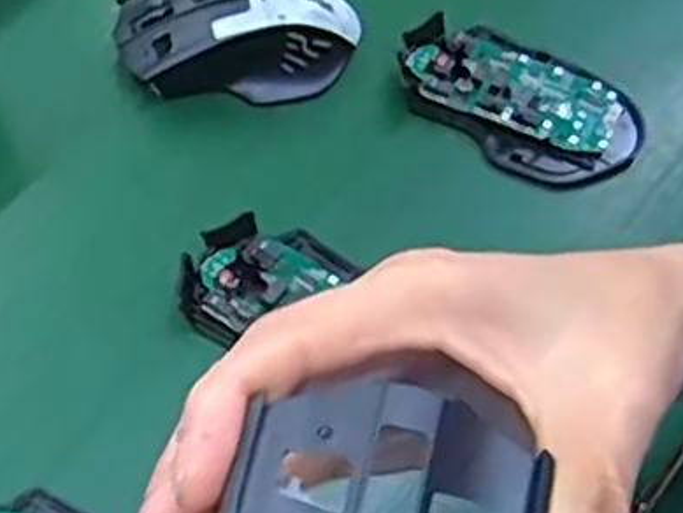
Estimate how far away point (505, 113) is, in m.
0.48
